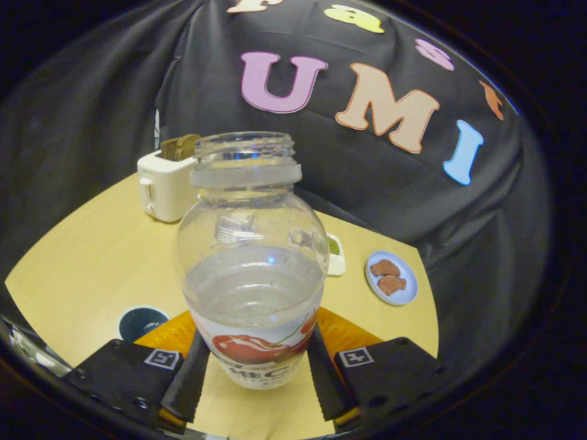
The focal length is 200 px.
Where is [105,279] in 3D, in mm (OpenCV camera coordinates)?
(-361, 133, 243)

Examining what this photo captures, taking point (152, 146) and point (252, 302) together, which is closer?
point (252, 302)

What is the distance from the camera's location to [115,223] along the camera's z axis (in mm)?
364

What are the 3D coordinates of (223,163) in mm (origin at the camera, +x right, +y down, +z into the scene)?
(-26, -25, 70)

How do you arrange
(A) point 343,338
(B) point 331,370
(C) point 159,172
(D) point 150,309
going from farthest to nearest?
1. (C) point 159,172
2. (D) point 150,309
3. (A) point 343,338
4. (B) point 331,370

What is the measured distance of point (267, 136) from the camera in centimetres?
7.2

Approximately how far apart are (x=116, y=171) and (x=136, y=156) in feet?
0.408

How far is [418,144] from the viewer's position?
22.34 inches

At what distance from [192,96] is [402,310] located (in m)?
1.128

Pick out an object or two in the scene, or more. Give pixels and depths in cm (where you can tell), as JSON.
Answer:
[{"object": "blue plate", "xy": [392, 278], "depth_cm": 48.9}, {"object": "white toaster", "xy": [166, 186], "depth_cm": 35.9}, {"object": "small white dish", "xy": [335, 253], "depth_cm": 51.6}, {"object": "clear plastic bottle", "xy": [252, 256]}, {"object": "yellow table", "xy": [98, 256], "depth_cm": 27.2}, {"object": "dark round coaster", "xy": [141, 321], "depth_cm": 18.7}]

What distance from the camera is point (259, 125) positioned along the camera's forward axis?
0.664 m

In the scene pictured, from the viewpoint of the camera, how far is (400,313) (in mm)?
419

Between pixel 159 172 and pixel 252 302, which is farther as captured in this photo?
pixel 159 172

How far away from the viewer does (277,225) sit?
77mm

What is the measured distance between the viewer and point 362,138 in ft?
2.026

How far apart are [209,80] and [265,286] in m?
0.873

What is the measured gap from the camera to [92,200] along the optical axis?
38.6cm

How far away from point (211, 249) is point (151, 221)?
484 mm
